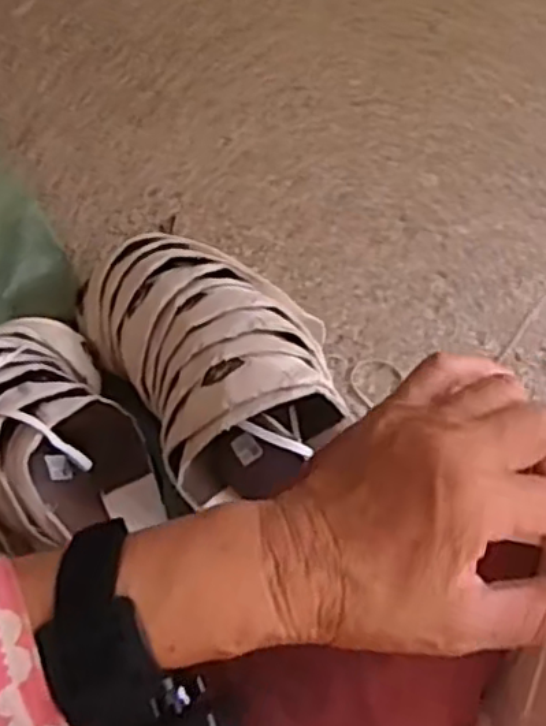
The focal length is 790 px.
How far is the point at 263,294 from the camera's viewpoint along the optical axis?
792mm

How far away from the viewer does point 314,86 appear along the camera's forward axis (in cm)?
110.5

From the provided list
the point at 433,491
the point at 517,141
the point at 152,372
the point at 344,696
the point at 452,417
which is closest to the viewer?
the point at 433,491

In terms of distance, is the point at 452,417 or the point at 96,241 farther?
the point at 96,241

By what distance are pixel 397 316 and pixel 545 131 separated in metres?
0.36

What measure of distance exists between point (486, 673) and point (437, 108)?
0.86 metres

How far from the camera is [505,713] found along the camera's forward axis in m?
0.37

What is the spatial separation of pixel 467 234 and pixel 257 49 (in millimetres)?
449

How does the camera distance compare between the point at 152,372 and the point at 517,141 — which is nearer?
the point at 152,372

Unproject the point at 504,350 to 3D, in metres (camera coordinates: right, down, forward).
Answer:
(0.262, -0.016, 0.897)

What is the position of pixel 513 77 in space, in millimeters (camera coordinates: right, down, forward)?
(347, -412, 1092)

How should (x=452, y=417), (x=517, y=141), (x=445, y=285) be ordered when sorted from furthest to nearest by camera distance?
(x=517, y=141) → (x=445, y=285) → (x=452, y=417)

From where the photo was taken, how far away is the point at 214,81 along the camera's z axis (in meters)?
1.12

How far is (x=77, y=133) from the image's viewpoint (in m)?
1.08

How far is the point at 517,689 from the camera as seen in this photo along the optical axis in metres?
0.37

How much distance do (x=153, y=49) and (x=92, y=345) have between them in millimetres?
539

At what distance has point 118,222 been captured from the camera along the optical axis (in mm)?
1006

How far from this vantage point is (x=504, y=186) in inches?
39.08

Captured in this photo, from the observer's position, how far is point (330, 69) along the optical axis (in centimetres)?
112.7

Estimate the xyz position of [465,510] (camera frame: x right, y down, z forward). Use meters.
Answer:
(0.066, 0.050, 0.279)

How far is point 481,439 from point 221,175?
805 mm

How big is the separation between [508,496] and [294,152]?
2.718ft

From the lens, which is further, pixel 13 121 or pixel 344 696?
pixel 13 121
